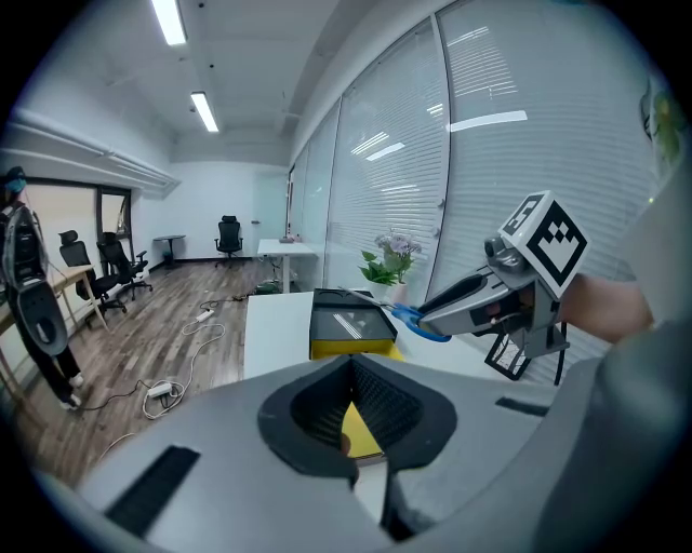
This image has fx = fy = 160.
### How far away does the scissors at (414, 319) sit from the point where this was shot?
I'd say 18.0 cm.

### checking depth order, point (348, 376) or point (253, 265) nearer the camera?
Point (348, 376), I think.

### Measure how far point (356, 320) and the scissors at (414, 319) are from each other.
Around 26.3 cm.

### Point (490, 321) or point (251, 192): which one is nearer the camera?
Point (490, 321) is nearer the lens.

